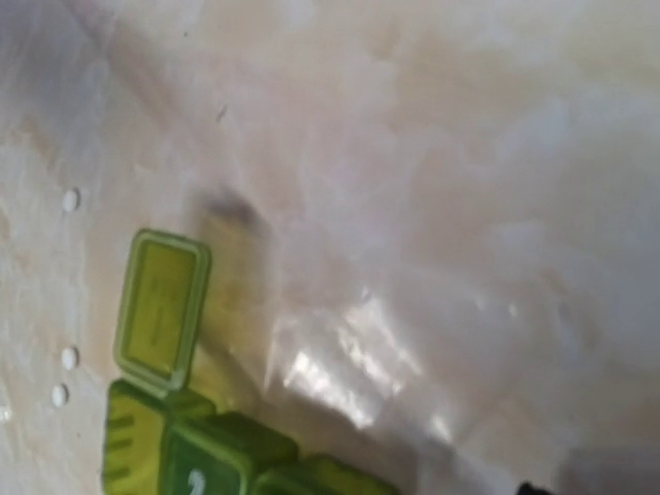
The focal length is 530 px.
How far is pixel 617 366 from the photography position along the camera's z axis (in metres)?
0.09

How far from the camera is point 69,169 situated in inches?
7.88

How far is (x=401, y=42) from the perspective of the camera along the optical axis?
0.12 metres

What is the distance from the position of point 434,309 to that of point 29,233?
190 millimetres

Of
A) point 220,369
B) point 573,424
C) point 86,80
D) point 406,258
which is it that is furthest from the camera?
point 86,80

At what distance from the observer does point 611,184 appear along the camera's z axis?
93 millimetres

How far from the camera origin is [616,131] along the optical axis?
0.09 metres

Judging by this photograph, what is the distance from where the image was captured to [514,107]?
104mm

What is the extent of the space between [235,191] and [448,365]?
0.247ft

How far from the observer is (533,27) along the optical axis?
4.01 inches

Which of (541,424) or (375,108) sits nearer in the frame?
(541,424)

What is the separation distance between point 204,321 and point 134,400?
3.0 cm

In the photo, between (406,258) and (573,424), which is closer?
(573,424)

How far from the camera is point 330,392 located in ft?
0.41

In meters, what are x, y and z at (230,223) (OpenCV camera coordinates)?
(-0.027, -0.007, 0.147)

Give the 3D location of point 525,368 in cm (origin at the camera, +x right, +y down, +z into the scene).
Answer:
(4.1, 2.4, 10.1)

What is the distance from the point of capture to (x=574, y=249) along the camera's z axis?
0.10 metres

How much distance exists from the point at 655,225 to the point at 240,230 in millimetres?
102

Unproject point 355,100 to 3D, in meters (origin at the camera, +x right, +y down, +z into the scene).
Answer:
(0.007, -0.036, 0.126)

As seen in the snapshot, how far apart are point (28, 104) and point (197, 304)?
0.559 feet

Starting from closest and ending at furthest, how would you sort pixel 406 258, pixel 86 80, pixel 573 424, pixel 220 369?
pixel 573 424
pixel 406 258
pixel 220 369
pixel 86 80

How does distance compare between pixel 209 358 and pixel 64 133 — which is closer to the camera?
pixel 209 358

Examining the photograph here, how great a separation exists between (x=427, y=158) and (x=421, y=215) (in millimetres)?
13
